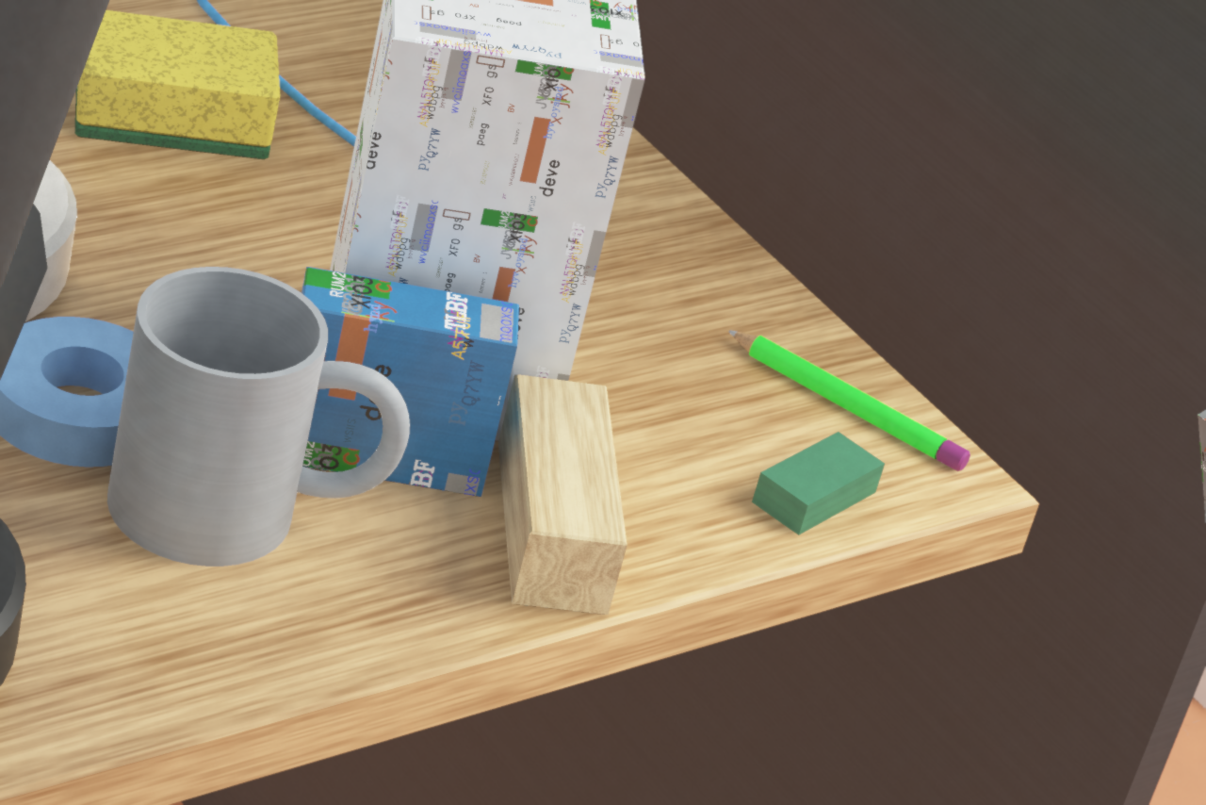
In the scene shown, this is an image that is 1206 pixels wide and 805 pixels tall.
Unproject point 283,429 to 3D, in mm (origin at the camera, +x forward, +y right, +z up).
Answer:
(1240, -116, -10)

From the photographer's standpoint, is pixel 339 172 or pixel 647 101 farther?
pixel 647 101

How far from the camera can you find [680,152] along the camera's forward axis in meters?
1.776

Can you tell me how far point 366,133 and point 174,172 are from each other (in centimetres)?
19.4

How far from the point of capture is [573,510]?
4.198ft

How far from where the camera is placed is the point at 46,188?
138.1cm

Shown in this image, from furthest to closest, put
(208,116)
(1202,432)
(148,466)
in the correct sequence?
(208,116) > (148,466) > (1202,432)

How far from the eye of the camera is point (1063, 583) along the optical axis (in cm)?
160.0

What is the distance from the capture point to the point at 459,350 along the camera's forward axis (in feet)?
4.242

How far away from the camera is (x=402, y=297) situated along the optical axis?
130.1 centimetres

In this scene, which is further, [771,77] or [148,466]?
[771,77]

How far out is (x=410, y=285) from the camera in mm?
1309

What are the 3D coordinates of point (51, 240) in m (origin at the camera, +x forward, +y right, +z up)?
(1.354, -0.219, 0.064)

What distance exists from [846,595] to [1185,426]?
22.6 centimetres

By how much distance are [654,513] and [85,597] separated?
23.9 centimetres

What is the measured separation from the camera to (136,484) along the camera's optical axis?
4.115ft
